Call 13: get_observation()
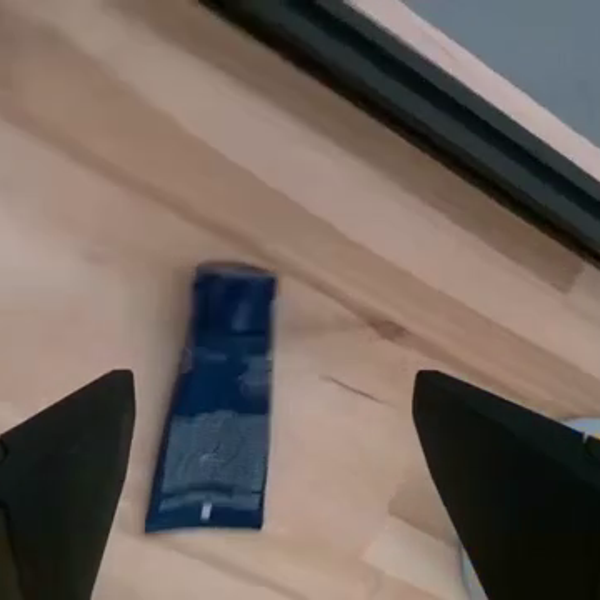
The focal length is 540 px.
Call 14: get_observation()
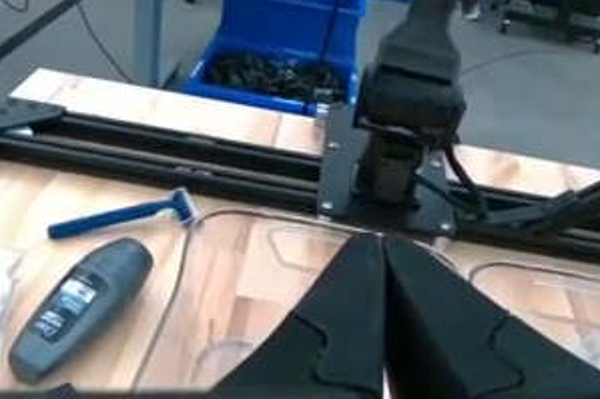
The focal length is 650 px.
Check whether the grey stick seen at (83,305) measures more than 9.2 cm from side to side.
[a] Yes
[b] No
[b]
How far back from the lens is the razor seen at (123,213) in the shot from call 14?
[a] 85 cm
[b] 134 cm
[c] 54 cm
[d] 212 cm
[c]
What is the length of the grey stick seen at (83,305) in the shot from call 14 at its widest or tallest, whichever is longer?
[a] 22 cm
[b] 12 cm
[b]
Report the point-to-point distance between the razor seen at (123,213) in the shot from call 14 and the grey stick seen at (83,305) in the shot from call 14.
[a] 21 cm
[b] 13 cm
[b]
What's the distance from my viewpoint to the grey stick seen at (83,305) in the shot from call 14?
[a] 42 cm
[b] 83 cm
[a]
